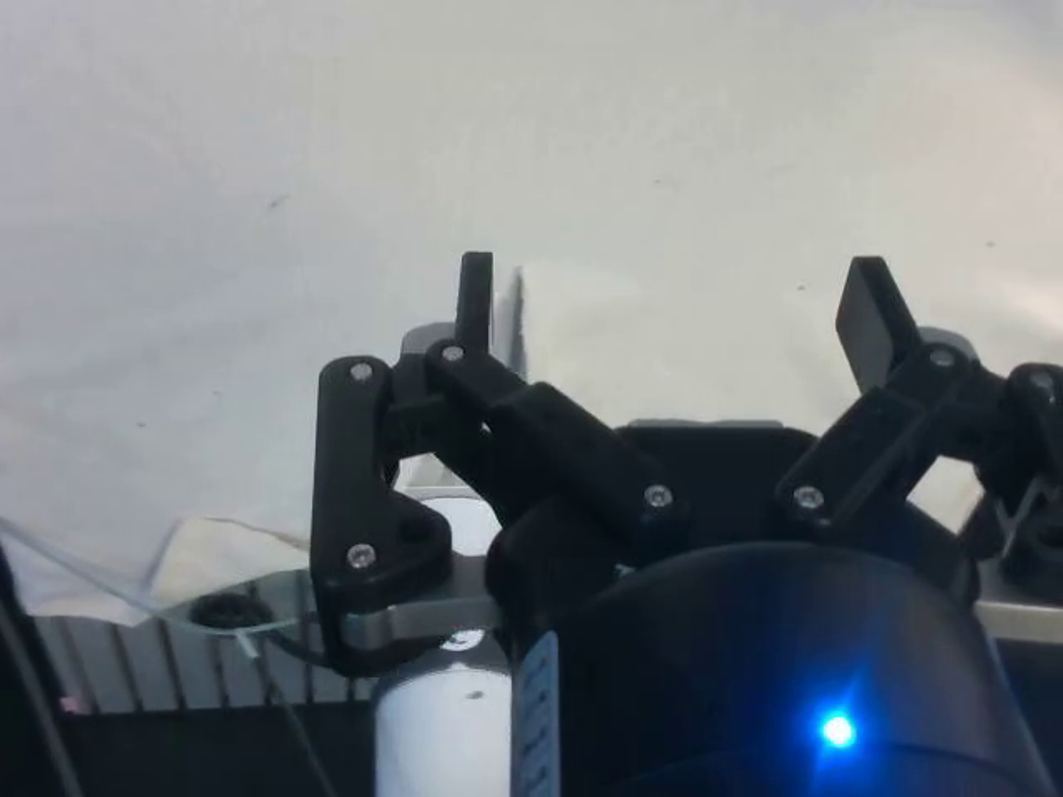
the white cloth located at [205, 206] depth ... 0.600 metres
